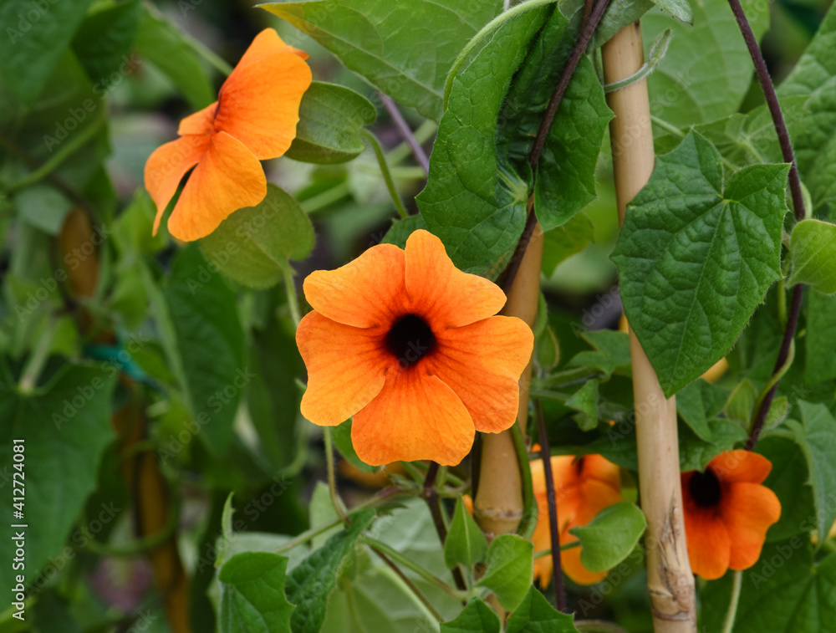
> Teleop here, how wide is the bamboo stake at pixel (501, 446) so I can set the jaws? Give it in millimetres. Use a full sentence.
Side to side, the width of the bamboo stake at pixel (501, 446) is about 9 mm.
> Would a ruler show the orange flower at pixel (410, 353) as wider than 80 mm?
No
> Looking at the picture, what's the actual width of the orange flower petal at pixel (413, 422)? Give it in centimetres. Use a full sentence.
A gripper closing on the orange flower petal at pixel (413, 422) needs an opening of about 2 cm.
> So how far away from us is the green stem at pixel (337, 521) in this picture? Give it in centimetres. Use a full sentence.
The camera sees the green stem at pixel (337, 521) at a depth of 25 cm.
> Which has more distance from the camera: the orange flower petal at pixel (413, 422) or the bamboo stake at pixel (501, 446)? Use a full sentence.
Ranking the bamboo stake at pixel (501, 446) and the orange flower petal at pixel (413, 422) by depth, the farther comes out as the bamboo stake.
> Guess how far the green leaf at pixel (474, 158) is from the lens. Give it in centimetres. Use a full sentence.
In camera coordinates, the green leaf at pixel (474, 158) has a depth of 21 cm.
